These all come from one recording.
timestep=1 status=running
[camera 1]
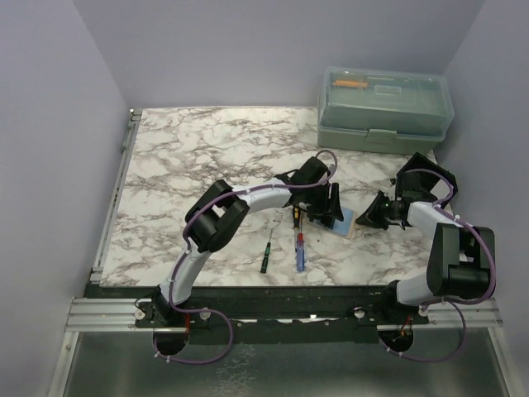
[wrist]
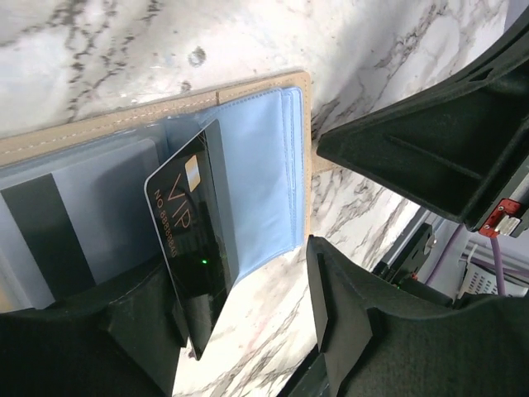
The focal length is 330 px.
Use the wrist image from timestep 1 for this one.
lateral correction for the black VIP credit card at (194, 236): left
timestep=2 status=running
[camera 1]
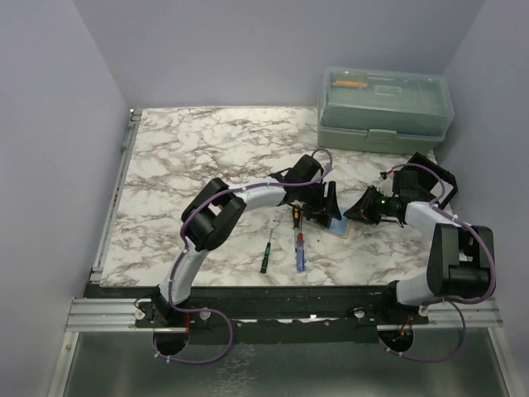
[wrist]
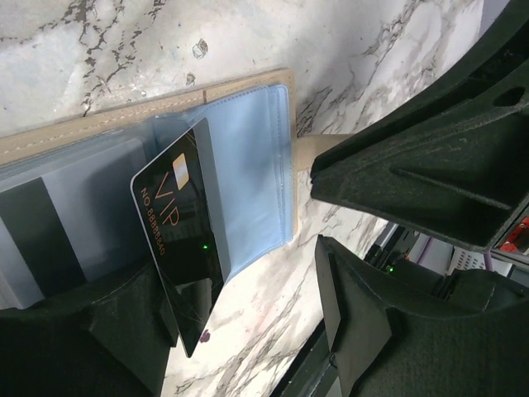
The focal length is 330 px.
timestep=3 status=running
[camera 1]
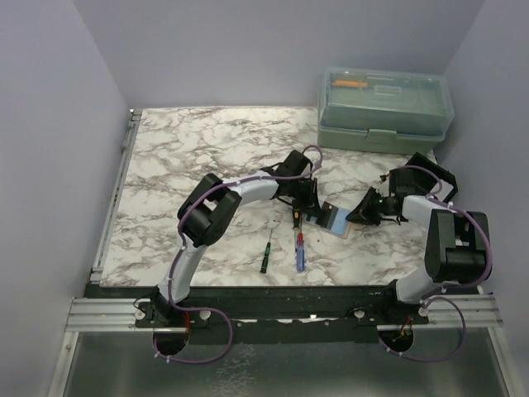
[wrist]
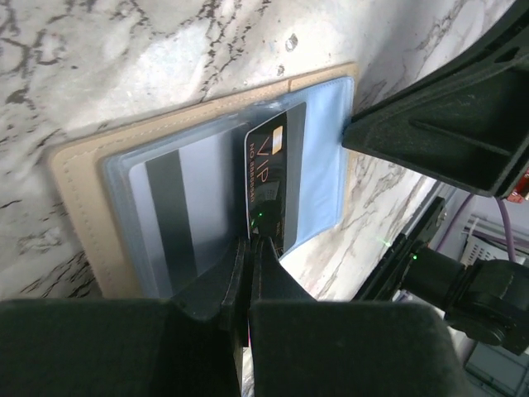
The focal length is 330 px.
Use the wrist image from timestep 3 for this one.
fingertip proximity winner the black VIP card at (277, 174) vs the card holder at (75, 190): black VIP card
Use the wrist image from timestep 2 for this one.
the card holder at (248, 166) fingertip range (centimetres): 4
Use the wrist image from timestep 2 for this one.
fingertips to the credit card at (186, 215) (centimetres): 4
